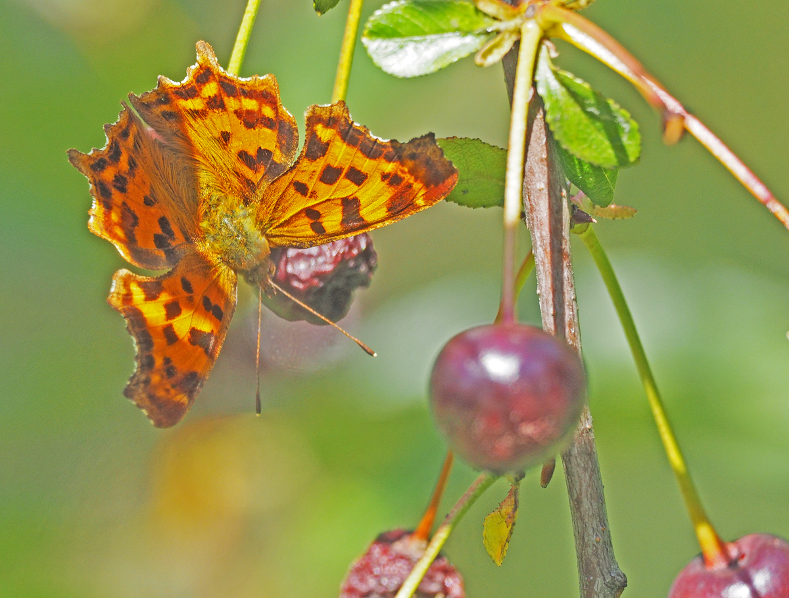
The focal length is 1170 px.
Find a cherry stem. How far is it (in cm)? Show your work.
Pixel: (657, 407)
Edges: (588, 225), (718, 566)
Apparent size = sqrt((718 - 588)**2 + (566 - 225)**2) = 365 px
Actual size ~ 4.0 cm
Depth = focal length * actual size / apparent size = 1170 * 4.0 / 365 = 12.8 cm
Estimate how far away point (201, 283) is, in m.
0.16
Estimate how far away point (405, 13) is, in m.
0.13
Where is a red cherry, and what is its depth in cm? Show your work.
Pixel: (507, 396)
Edges: (431, 399), (584, 391)
Apparent size = sqrt((584 - 431)**2 + (399 - 391)**2) = 153 px
Actual size ~ 1.5 cm
Depth = focal length * actual size / apparent size = 1170 * 1.5 / 153 = 11.5 cm
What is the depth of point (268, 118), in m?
0.15
